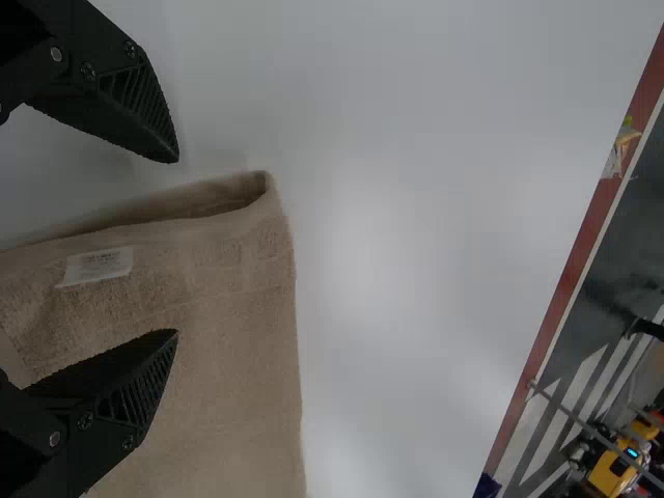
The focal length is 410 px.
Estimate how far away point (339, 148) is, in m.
0.257
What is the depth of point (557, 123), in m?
0.378
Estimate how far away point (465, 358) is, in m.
0.501
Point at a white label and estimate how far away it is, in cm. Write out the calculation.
Location: (97, 267)
Endpoints: (91, 252), (96, 281)
Span in the image = sqrt((96 - 91)^2 + (281 - 252)^2) = 29 px
True span: about 1.3 cm
Depth = focal length * true span / span in the image = 410 * 1.3 / 29 = 18.4 cm
